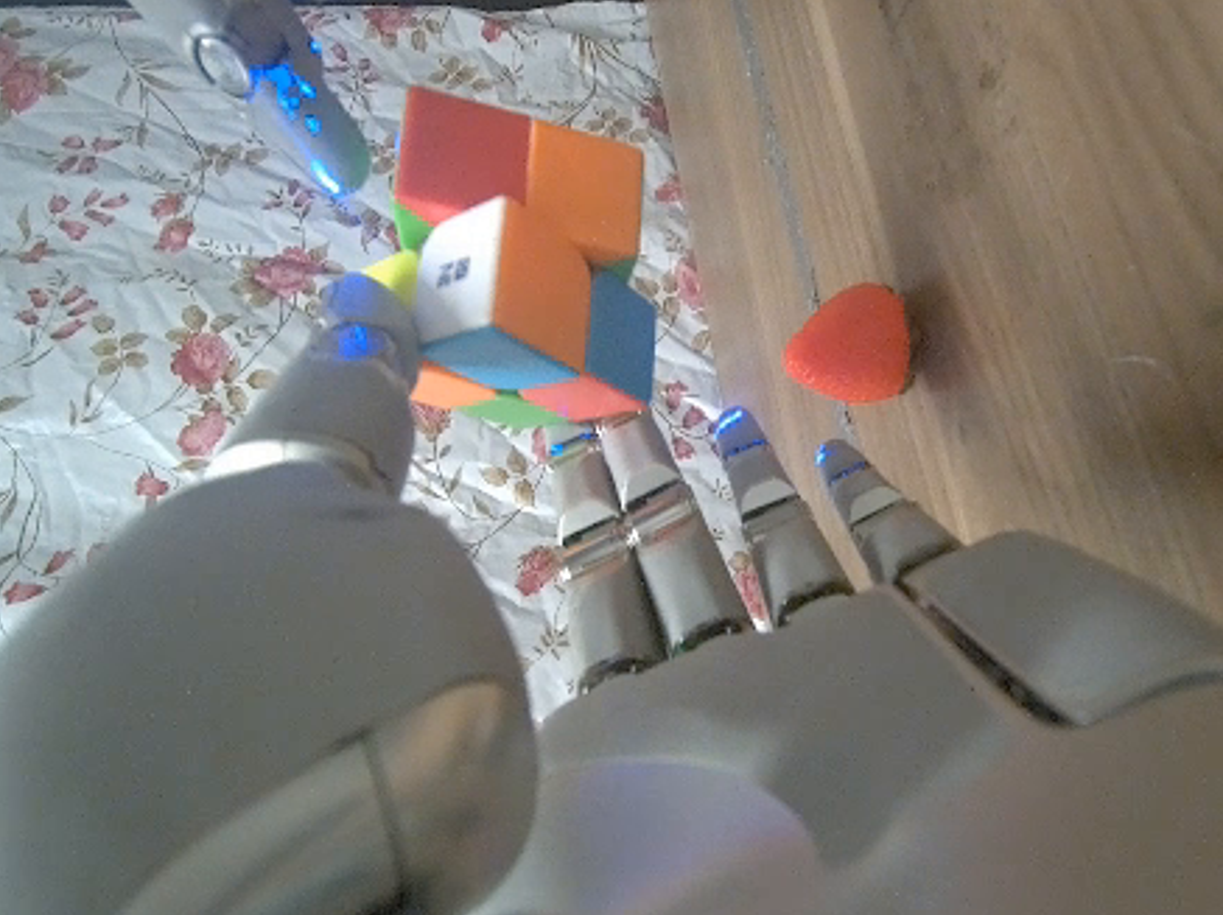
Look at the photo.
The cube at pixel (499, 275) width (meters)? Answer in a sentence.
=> The cube at pixel (499, 275) is roughly 0.032 meters across.
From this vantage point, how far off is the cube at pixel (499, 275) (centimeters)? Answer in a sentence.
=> Relative to the camera, the cube at pixel (499, 275) sits at a depth of 11.2 centimeters.
